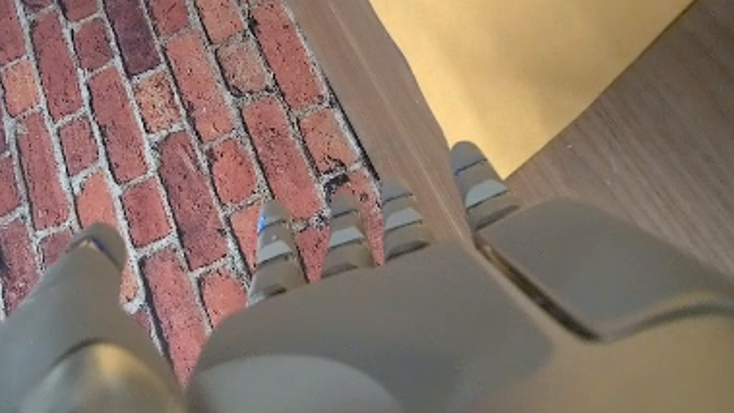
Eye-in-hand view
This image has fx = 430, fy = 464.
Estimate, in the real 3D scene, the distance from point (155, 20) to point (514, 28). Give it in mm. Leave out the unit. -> 612
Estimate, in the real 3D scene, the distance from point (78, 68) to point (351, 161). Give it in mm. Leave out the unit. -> 459
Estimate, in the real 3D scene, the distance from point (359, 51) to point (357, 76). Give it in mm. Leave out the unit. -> 47
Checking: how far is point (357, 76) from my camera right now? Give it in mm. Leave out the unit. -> 480
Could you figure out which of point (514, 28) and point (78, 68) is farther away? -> point (78, 68)
